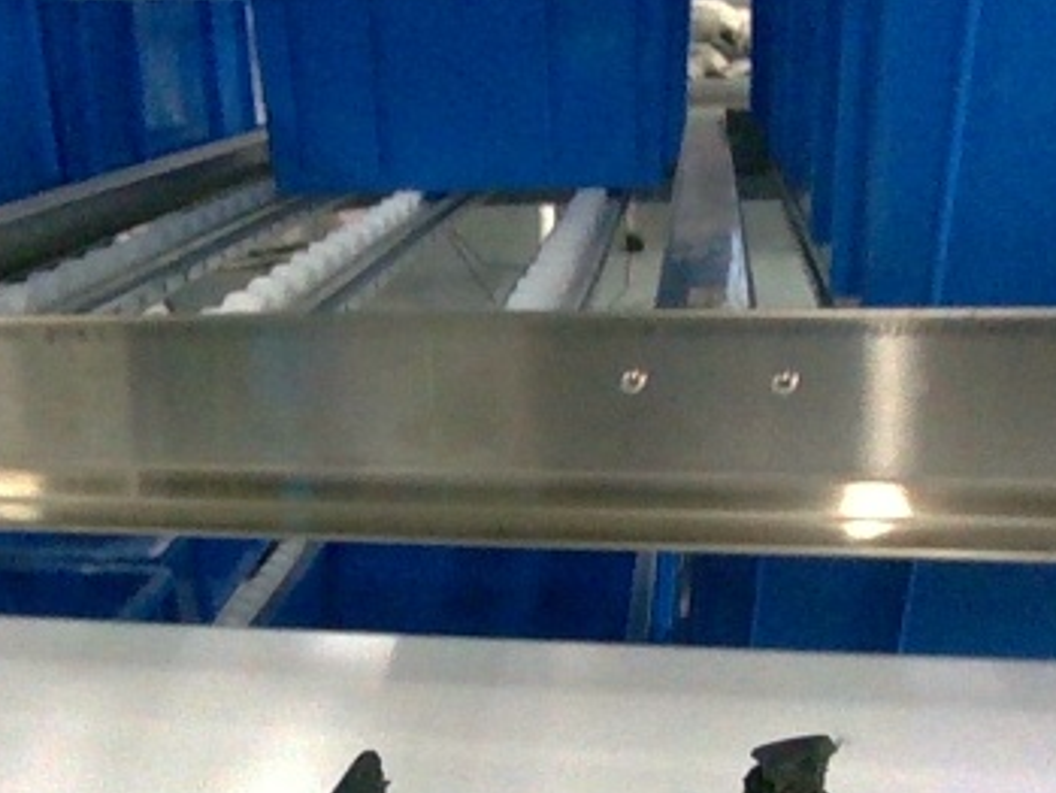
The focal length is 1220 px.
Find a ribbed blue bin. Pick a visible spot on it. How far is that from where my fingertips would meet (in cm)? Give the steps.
Where the fingertips would meet: at (565, 788), depth ≈ 10.1 cm
Ribbed blue bin: at (567, 98), depth ≈ 89.6 cm
Forward = object depth - fingertip depth = 89.6 - 10.1 = 79.5 cm
Right of the fingertips ≈ 7.2 cm
Down from the fingertips ≈ -32.9 cm
Distance = sqrt(forward^2 + right^2 + down^2) = sqrt(79.5^2 + 7.2^2 + (-32.9)^2) = 86.3 cm
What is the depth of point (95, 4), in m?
0.964
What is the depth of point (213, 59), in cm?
117.8
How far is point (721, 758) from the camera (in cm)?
49.9
